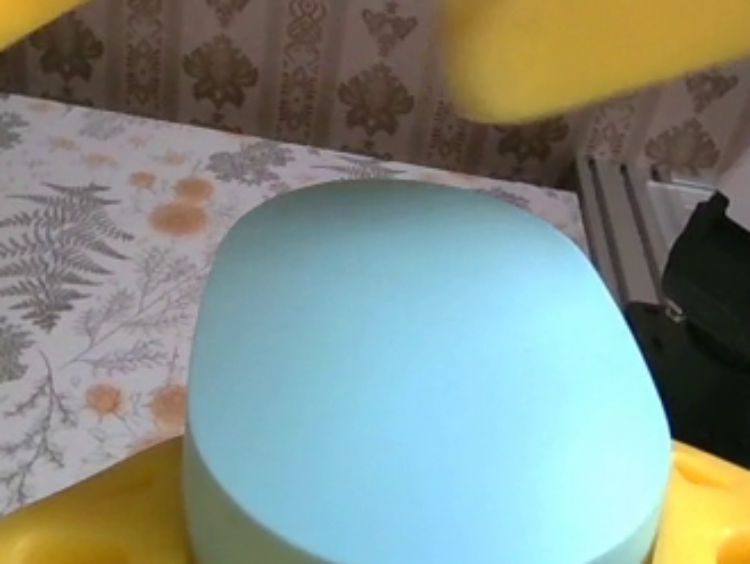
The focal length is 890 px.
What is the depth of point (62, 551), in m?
0.070
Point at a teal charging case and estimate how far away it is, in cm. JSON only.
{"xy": [426, 458], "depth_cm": 6.3}
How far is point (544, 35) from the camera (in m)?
0.076
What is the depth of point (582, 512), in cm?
6.1
